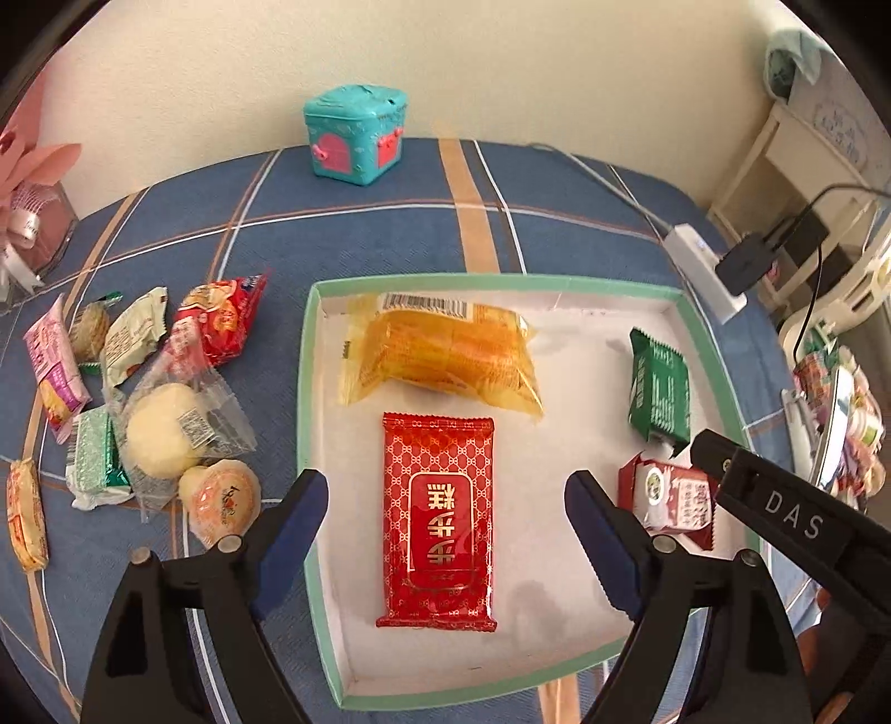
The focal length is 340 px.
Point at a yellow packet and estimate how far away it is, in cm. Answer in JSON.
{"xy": [434, 343], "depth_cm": 15.4}
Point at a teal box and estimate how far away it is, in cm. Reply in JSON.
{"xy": [354, 124], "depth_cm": 21.2}
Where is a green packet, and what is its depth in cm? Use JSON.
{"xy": [660, 383], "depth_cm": 18.8}
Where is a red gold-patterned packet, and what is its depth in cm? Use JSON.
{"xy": [437, 461], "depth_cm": 17.0}
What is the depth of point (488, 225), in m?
0.26
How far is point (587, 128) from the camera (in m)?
0.33
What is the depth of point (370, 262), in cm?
22.9
